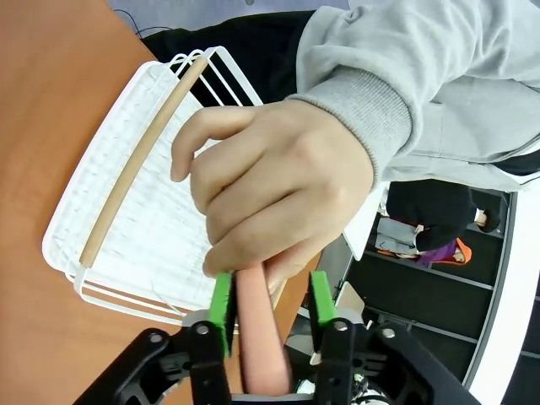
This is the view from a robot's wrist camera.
[request] Looking at this photo, is the pink handle at 257,338 farther from the camera than the wooden handle at 139,161? Return a boolean.
[reply] False
[request] How far does the pink handle at 257,338 sit from the wooden handle at 139,161, in centimetres?
[reply] 20.9
[request] Figure out the depth difference between the point at 301,281 and the closer point at 18,151
Give it in centimetres.
[reply] 79.6
[request] How far away from the viewer does the point at 18,197 sit, in centimetres?
[reply] 26.9
[request] Need the farther of the point at 112,43 and the point at 271,116 from the camera.
[reply] point at 112,43
[request] farther from camera: the point at 462,350 or the point at 346,143?
[reply] point at 462,350
[request] Between the point at 301,281 and the point at 18,151, how far is it, in centimetres?
[reply] 94.5
[request] How far off is the point at 346,143 from the point at 462,350, in centimetres?
[reply] 503.1
